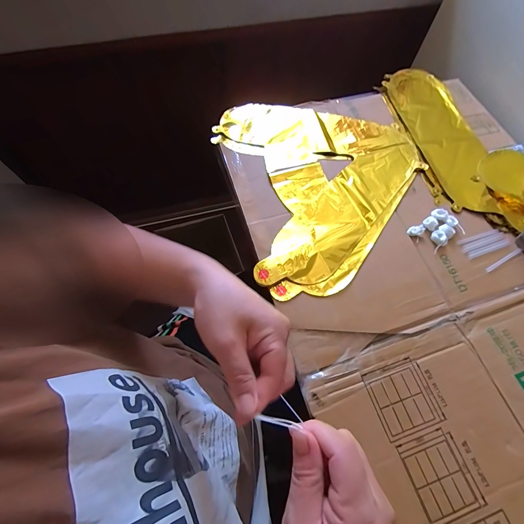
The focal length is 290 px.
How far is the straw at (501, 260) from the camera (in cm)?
45.2
